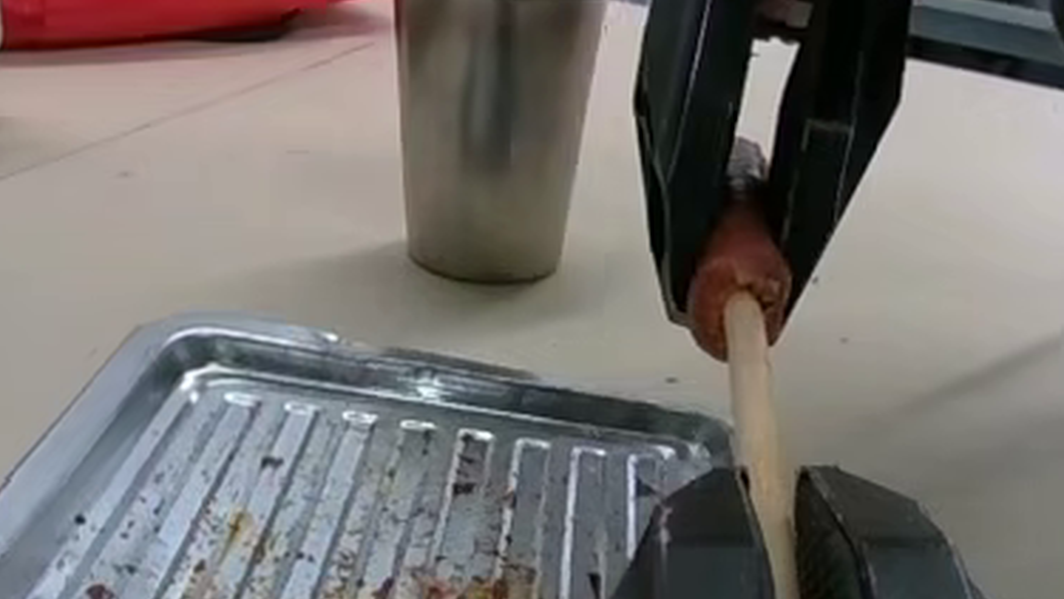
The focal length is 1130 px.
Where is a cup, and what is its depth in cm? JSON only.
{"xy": [497, 103], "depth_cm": 29.7}
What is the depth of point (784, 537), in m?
0.096
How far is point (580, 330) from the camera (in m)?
0.311
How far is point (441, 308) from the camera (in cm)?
31.0
